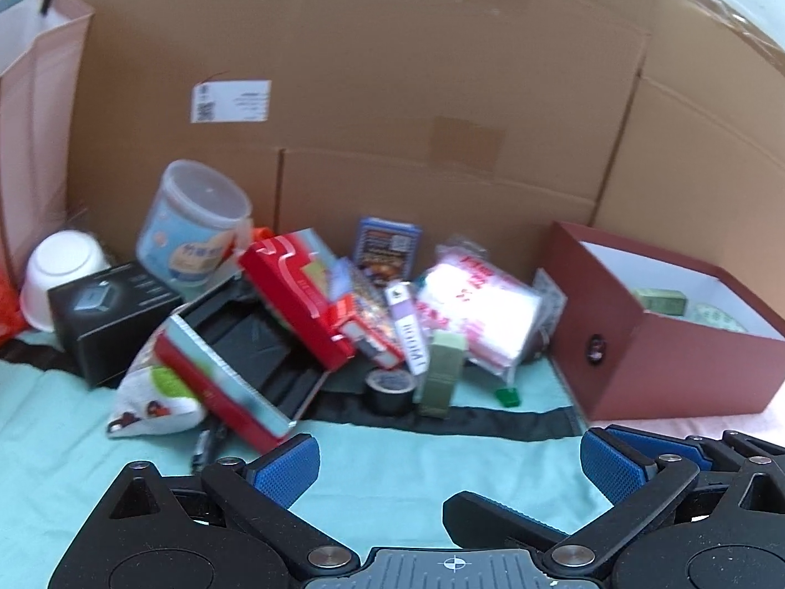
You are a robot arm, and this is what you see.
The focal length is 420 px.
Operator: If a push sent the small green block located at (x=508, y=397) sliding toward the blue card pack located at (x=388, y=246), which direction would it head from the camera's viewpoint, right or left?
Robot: Left
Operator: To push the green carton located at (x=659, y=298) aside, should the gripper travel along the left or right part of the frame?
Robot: Right
